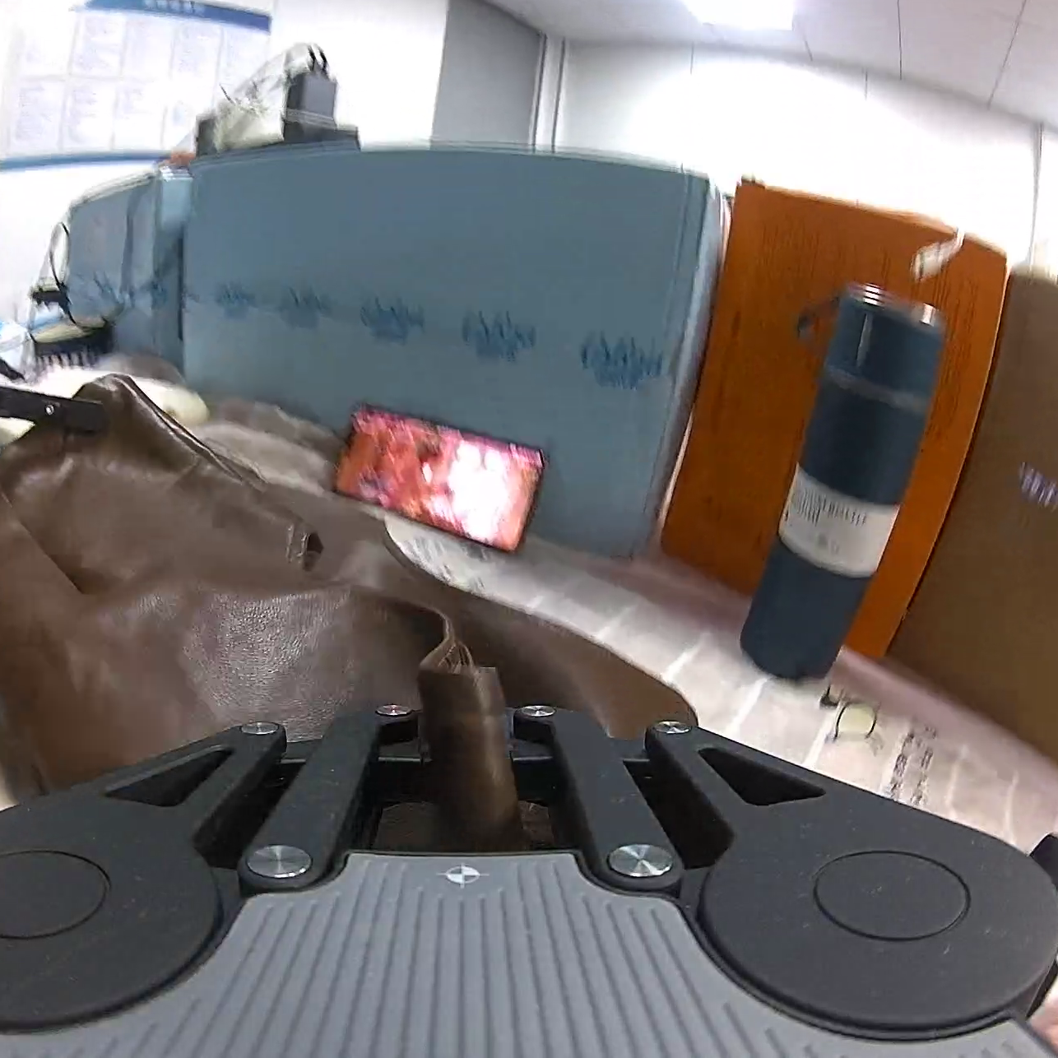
the phone seen at column 453, row 480 est. width (centimetres) = 7.0
depth to the phone seen at column 453, row 480 (centimetres) = 42.5
